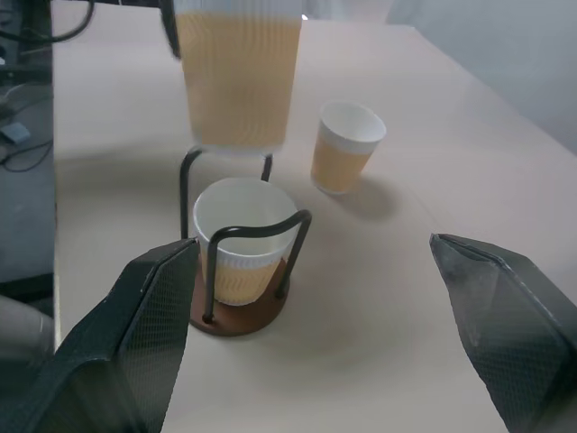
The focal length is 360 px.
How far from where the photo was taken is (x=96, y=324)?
0.062m

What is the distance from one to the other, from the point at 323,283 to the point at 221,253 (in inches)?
5.51

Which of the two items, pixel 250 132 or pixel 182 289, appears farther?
pixel 250 132

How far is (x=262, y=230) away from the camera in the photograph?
0.658 ft

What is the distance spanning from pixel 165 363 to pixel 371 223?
0.345 m

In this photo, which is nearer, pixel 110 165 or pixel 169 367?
pixel 169 367

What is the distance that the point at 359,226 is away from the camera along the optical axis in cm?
38.8

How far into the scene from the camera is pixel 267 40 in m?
0.163

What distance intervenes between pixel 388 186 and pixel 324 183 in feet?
0.299

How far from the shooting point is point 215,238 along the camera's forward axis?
0.660 ft

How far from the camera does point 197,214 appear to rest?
0.754 ft

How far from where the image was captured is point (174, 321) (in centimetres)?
8.0

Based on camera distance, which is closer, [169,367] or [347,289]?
[169,367]

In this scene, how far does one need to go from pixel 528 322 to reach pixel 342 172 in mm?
330

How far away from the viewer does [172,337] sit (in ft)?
0.258

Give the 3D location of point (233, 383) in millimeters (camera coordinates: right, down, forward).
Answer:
(-37, 121, 256)

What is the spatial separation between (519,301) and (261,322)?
23.7 centimetres

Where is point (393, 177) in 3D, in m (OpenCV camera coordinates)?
(0.141, -0.050, 0.457)

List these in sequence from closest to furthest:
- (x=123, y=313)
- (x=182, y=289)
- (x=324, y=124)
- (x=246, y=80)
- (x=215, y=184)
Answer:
(x=123, y=313)
(x=182, y=289)
(x=246, y=80)
(x=215, y=184)
(x=324, y=124)

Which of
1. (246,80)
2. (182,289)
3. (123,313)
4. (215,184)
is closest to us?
(123,313)

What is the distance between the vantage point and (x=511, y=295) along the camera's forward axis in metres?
0.069

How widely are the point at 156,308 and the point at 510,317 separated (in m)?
0.070

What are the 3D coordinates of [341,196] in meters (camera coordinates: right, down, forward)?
(0.067, -0.023, 0.415)
